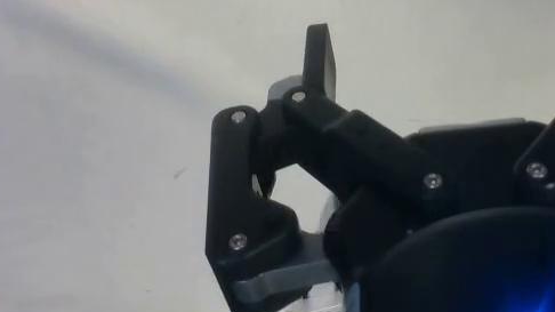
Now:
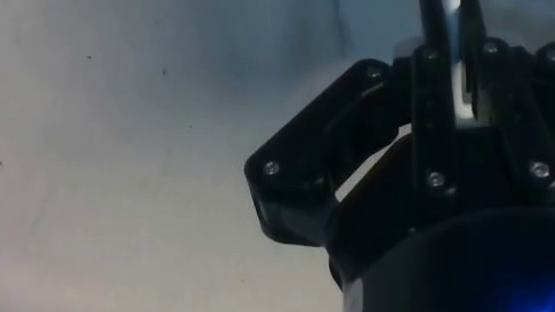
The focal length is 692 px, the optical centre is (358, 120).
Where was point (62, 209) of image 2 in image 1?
[265, 8]
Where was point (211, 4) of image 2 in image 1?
out of view
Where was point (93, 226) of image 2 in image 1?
[289, 32]
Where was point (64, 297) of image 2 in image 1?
[255, 93]
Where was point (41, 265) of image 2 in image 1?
[240, 58]
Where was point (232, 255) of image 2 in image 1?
[409, 92]
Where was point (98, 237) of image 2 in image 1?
[293, 43]
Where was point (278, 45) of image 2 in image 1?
out of view
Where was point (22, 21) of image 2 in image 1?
out of view
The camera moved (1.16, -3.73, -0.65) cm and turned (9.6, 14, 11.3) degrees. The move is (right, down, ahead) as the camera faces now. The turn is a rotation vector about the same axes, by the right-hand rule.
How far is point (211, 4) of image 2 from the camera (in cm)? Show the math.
Same point in image 1: out of view, so can't triangulate
Estimated depth ≈ 53.1 cm
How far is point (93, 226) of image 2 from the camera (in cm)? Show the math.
Same point in image 1: (289, 32)
Lens distortion: small
Corrected for the turn = (289, 32) rotated by (-9.6, -14, -11.3) degrees = (107, 180)
Disparity in y = 180 − 226 = -46 px
Pixels from centre = 180 − 120 = 60 px
Depth = (focal length × move down − pixels from centre × move ahead) ÷ disparity = (692 × (-3.73) − 60 × (-0.65)) ÷ (-46) = (-2581.16 − (-39)) ÷ (-46) = -2542.16 ÷ (-46) = 55.3 cm
